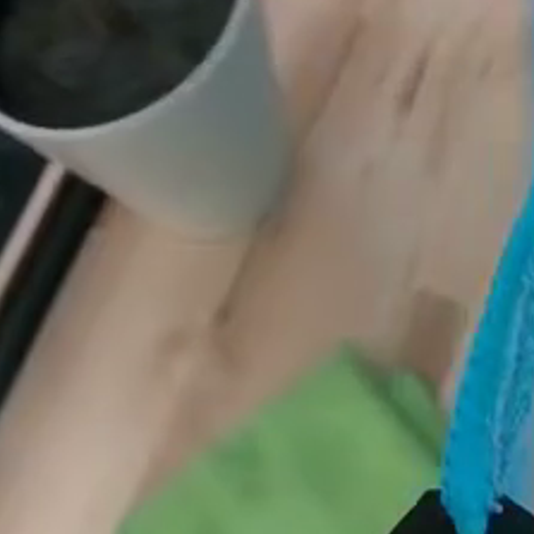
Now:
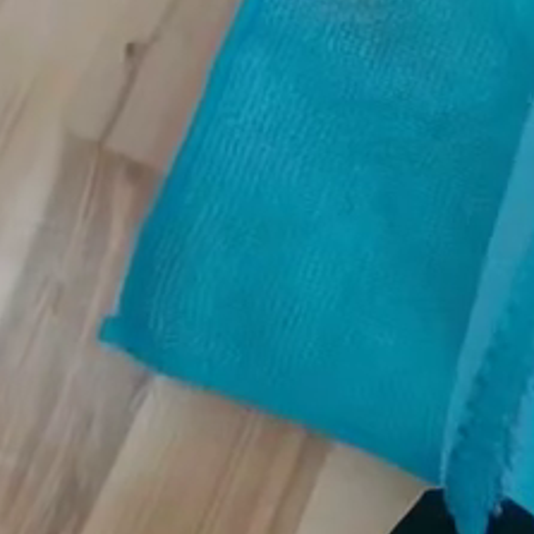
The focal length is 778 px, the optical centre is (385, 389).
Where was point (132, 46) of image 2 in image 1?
out of view
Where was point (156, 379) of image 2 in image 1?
out of view
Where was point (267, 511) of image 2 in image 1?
out of view
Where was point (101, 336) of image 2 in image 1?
out of view
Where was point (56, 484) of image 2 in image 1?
out of view
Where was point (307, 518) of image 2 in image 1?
out of view
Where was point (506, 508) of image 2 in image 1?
on the gripper
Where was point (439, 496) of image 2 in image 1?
on the gripper
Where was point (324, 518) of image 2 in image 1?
out of view
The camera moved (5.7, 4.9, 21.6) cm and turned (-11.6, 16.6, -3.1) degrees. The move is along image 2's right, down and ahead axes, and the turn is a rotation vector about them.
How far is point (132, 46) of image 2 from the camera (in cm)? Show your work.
Match in image 1: out of view, so can't triangulate
Estimated depth ~ 17.9 cm
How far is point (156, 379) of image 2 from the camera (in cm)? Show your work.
Match in image 1: out of view, so can't triangulate
Estimated depth ~ 17.6 cm
